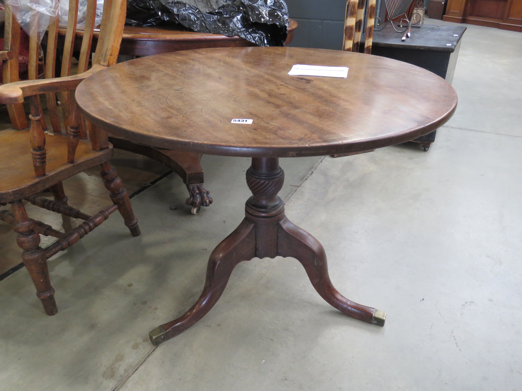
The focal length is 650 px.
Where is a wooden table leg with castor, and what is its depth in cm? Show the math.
Pixel: (177, 166)
Edges: (112, 135), (212, 200)
Size in the image = √((212 − 112)² + (200 − 135)²) = 119 px
True size ≈ 47.4 cm
Distance from the camera = focal length × true size ÷ size in the image = 650 × 47.4 ÷ 119 = 258.9 cm
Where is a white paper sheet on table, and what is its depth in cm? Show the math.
Pixel: (318, 71)
Edges: (290, 70), (347, 72)
Size in the image = √((347 − 290)² + (72 − 70)²) = 57 px
True size ≈ 17.3 cm
Distance from the camera = focal length × true size ÷ size in the image = 650 × 17.3 ÷ 57 = 197.3 cm
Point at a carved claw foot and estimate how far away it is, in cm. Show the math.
Pixel: (198, 197)
Edges: (196, 183), (199, 211)
Size in the image = √((199 − 196)² + (211 − 183)²) = 28 px
True size ≈ 10.8 cm
Distance from the camera = focal length × true size ÷ size in the image = 650 × 10.8 ÷ 28 = 250.7 cm
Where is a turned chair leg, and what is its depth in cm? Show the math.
Pixel: (33, 256)
Edges: (15, 201), (52, 313)
Size in the image = √((52 − 15)² + (313 − 201)²) = 118 px
True size ≈ 35.5 cm
Distance from the camera = focal length × true size ÷ size in the image = 650 × 35.5 ÷ 118 = 195.6 cm
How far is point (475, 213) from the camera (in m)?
2.590
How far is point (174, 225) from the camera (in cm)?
248.6
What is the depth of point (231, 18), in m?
2.501
